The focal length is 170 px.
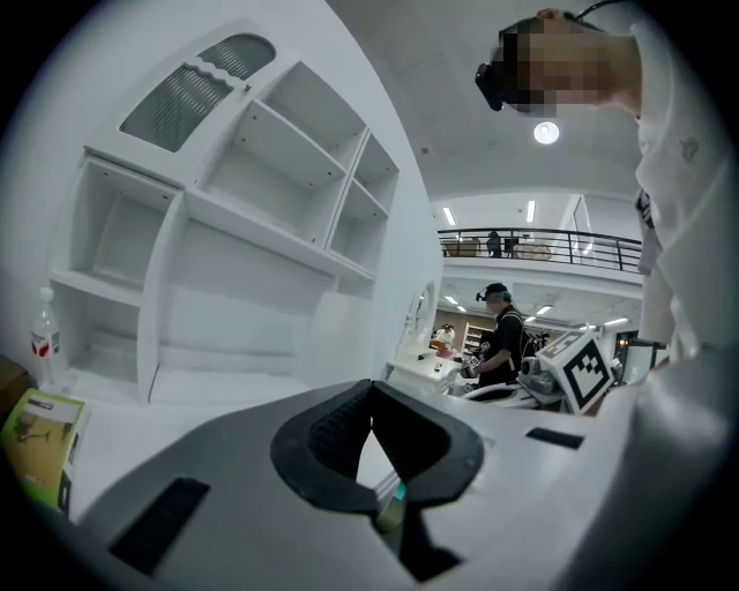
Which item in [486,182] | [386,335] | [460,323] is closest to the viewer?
[386,335]

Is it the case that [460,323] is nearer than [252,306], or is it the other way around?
[252,306]

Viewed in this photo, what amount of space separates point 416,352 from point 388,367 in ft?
1.039

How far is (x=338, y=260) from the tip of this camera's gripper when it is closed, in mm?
533

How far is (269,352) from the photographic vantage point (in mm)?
665

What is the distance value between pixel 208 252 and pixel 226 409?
499 mm

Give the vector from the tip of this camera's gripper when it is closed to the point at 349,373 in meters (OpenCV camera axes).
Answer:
(-0.044, 0.087, 0.182)

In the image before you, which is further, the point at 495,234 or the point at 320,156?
the point at 495,234

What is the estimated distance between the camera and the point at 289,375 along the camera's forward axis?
0.695 meters

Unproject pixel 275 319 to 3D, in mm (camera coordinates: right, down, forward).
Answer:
(-397, 104, 680)

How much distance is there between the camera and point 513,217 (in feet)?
13.132

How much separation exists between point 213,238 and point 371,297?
653 millimetres

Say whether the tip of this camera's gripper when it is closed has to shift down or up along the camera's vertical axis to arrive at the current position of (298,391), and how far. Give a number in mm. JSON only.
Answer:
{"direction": "down", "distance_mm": 322}

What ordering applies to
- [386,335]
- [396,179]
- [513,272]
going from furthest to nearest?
[513,272], [386,335], [396,179]

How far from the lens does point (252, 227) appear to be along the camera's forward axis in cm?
41.8

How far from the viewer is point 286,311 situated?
0.721 meters

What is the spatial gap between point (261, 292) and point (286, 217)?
1.081 feet

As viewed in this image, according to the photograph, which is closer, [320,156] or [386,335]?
[320,156]

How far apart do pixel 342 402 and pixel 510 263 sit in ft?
15.218

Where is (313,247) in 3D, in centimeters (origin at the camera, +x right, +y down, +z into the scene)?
(-17.4, -14.6, 51.8)

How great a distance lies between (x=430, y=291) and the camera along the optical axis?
6.686 feet

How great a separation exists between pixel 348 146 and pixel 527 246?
4.885m

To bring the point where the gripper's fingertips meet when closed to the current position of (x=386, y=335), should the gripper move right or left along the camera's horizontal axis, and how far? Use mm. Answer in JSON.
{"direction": "right", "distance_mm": 123}

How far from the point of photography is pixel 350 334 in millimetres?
299

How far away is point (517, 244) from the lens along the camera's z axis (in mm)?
3503

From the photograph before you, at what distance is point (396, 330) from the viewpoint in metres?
1.494

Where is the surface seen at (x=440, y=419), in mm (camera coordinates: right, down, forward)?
(28, 49, 57)
